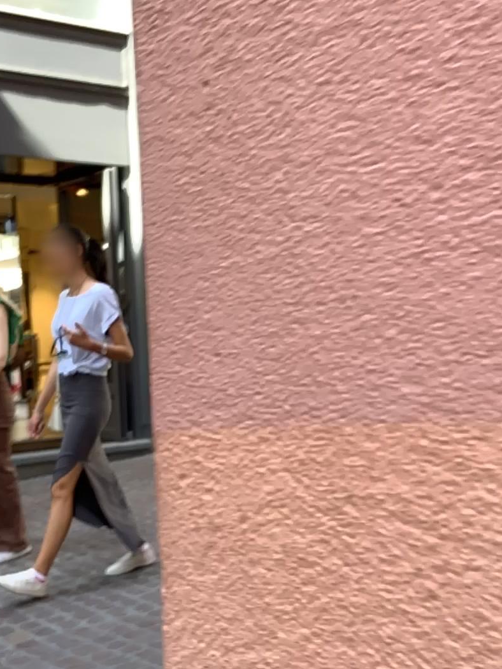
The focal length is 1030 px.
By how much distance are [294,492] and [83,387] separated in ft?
10.5

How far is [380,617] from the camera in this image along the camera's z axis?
154cm

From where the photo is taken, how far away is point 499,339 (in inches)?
55.1

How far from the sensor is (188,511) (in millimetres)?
1798

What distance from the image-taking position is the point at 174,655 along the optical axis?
1838 millimetres

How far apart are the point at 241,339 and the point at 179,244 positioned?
0.21 metres

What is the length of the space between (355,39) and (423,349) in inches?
18.3

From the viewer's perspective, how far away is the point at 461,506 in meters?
1.45

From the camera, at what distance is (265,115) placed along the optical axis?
65.1 inches

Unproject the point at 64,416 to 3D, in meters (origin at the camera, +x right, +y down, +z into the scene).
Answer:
(-0.88, 0.39, 4.81)

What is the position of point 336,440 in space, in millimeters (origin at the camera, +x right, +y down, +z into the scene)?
(133, 164, 1587)

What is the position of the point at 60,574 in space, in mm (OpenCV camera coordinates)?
(-901, 1129, 4743)

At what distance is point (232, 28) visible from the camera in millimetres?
1691

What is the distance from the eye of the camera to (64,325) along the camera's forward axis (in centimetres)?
477

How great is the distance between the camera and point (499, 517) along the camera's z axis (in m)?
1.41

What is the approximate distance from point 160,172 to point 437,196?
551mm

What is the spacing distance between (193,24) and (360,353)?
24.8 inches
